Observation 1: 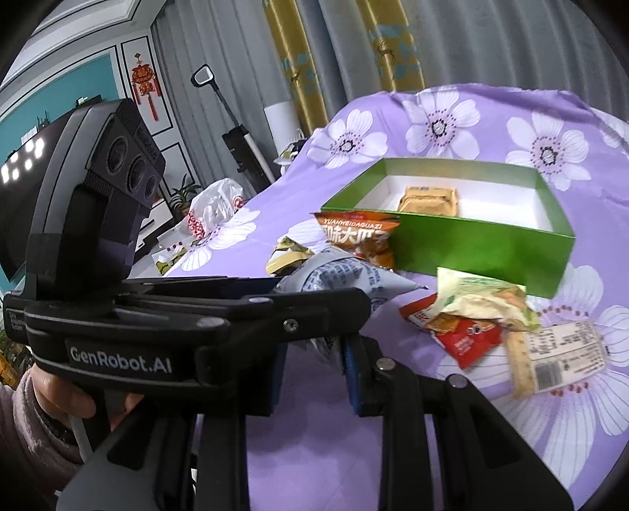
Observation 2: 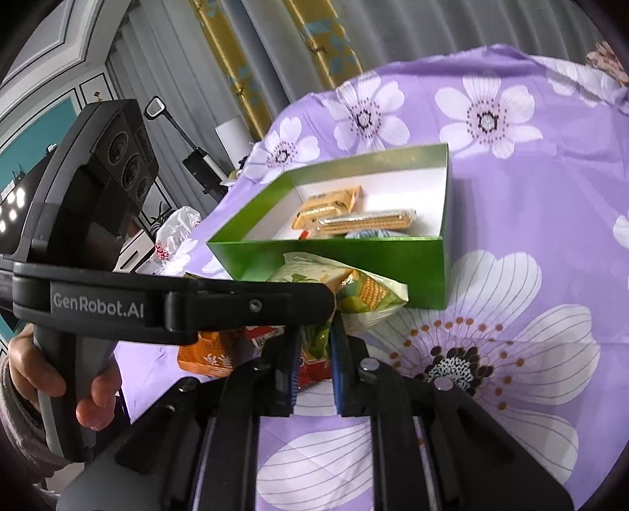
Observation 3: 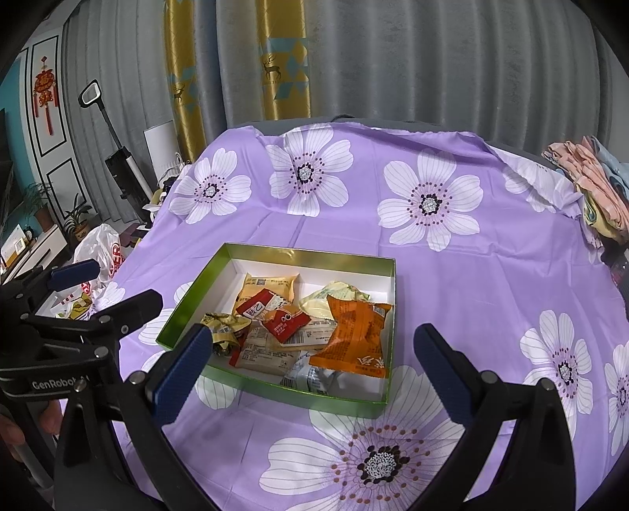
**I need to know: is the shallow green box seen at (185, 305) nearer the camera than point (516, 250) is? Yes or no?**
Yes.

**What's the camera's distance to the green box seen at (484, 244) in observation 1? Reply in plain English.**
Looking through the camera, the green box seen at (484, 244) in observation 1 is about 17.4cm away.

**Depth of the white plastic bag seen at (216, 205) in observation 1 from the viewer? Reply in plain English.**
The camera depth at the white plastic bag seen at (216, 205) in observation 1 is 82.2cm.

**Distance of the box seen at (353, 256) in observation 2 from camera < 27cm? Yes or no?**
Yes.

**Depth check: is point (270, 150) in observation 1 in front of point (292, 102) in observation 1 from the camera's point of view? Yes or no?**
No.

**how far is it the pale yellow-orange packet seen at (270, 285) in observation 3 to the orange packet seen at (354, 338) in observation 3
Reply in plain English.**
Straight-line distance, the pale yellow-orange packet seen at (270, 285) in observation 3 to the orange packet seen at (354, 338) in observation 3: 16.9cm.

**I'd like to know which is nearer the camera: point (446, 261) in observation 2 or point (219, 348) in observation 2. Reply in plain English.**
Comparing point (446, 261) in observation 2 and point (219, 348) in observation 2, the smaller distance from the camera belongs to point (446, 261) in observation 2.

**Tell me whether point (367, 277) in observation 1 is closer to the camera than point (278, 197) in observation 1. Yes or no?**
Yes.

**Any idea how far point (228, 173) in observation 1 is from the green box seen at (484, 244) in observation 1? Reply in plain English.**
The distance separating point (228, 173) in observation 1 and the green box seen at (484, 244) in observation 1 is roughly 204.5cm.

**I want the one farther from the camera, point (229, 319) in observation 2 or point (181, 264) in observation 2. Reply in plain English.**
Looking at point (229, 319) in observation 2 and point (181, 264) in observation 2, the one further back is point (181, 264) in observation 2.

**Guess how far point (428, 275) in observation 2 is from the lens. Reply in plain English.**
The distance between the lens and point (428, 275) in observation 2 is 15.2cm.

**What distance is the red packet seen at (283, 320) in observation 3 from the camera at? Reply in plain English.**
Along the camera's viewing axis, the red packet seen at (283, 320) in observation 3 is 28.0cm out.

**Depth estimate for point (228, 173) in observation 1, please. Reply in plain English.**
Measured from the camera, point (228, 173) in observation 1 is 187.5cm away.

